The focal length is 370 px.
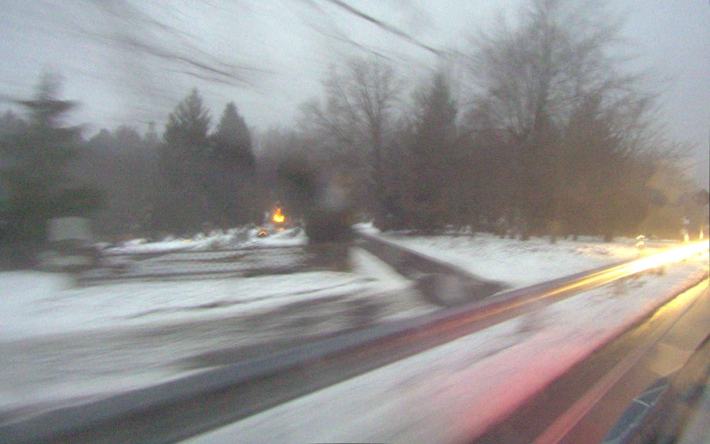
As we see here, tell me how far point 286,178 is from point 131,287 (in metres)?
63.2

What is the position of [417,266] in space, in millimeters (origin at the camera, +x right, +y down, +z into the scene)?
(2604, 1821, 14219)

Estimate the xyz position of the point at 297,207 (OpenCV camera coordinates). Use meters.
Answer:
(-10.52, -2.01, 73.13)

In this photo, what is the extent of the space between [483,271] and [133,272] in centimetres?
1155

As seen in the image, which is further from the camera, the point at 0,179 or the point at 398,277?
the point at 0,179

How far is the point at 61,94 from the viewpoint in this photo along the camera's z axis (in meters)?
4.61

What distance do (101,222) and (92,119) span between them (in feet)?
163

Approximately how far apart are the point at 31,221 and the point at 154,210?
4875 centimetres

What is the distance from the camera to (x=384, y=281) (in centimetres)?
1165

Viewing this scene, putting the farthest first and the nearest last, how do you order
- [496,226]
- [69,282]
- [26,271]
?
[496,226] > [26,271] > [69,282]

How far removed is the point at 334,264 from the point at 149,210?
54.5m

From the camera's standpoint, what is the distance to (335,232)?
41.2 ft

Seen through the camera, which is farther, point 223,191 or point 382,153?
point 223,191

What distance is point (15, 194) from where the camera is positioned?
49.3 ft

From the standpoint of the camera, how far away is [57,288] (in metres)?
10.6

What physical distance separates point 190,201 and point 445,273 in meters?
56.0

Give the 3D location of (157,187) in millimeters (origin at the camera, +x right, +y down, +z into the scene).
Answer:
(-24921, -3730, 47431)

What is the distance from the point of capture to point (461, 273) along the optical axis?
42.9 feet

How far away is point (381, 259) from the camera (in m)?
15.4

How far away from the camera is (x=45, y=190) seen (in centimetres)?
1456

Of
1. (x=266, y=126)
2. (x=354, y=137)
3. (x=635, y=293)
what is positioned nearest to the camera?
(x=354, y=137)

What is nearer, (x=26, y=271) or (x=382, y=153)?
(x=26, y=271)

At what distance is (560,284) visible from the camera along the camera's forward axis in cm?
1135
